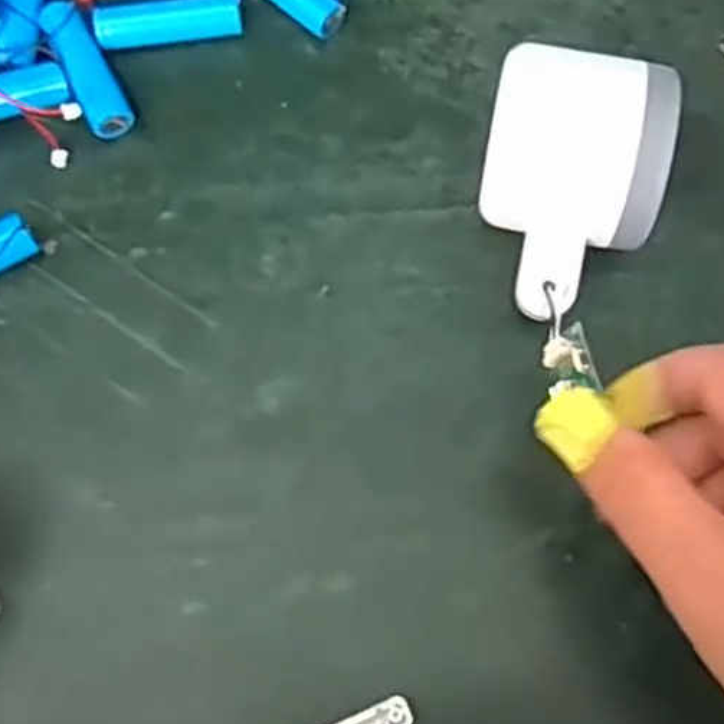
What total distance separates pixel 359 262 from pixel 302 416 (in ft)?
0.186

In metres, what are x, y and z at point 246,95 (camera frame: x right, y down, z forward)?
(-0.041, -0.095, 0.358)

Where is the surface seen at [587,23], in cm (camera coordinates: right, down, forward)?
(8.4, -12.6, 36.1)

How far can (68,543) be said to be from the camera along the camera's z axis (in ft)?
1.036

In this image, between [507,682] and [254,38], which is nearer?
[507,682]

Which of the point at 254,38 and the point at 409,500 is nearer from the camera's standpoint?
the point at 409,500

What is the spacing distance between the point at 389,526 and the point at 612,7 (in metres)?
0.209

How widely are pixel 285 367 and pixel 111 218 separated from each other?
81mm

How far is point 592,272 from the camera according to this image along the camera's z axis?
1.093ft

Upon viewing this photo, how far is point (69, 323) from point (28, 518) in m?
0.064

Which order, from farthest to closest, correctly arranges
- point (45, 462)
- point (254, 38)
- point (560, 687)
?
point (254, 38) > point (45, 462) > point (560, 687)

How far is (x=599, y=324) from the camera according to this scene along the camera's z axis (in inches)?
12.98

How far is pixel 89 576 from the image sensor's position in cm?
31.3

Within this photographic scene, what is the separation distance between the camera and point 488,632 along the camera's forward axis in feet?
0.985

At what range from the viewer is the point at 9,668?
1.006 feet

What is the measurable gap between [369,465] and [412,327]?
49mm

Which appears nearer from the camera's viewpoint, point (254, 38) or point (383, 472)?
point (383, 472)

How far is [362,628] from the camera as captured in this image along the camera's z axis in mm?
300

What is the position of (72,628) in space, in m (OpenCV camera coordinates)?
(-0.086, 0.080, 0.308)

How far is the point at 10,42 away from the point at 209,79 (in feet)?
0.220

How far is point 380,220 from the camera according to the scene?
34.1 centimetres

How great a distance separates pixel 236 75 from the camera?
0.360 m

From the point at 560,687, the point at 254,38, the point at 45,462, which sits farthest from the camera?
the point at 254,38
